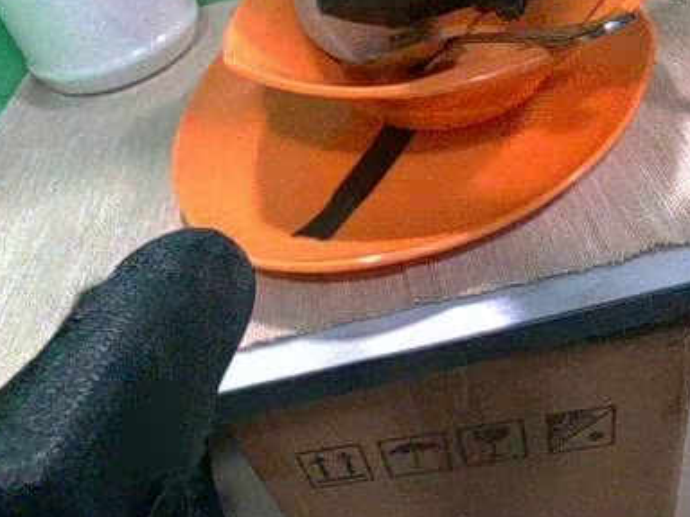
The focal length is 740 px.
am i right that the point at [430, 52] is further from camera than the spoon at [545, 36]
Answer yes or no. yes
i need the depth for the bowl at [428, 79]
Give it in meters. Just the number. 0.268
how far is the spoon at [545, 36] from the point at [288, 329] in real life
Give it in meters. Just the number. 0.139
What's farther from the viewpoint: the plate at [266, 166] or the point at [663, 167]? plate at [266, 166]
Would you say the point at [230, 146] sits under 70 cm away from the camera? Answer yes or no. yes
